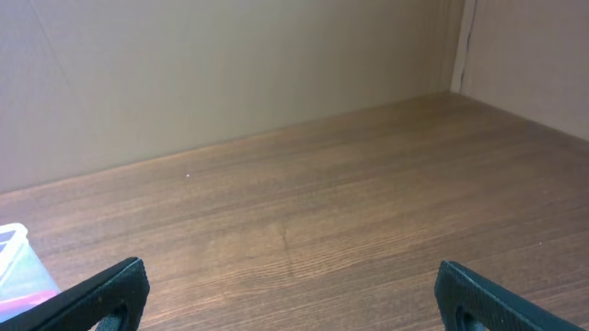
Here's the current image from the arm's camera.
Query: Which vertical adjustment, up or down in the camera picture, aims the jaws straight at the container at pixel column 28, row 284?
Result: Looks like down.
Query: tcp to the container along the approach axis, how far
Result: The container is 135 mm ahead.
Query: Determine the left-right offset of the container from the fingertips.
Result: Approximately 252 mm to the left.
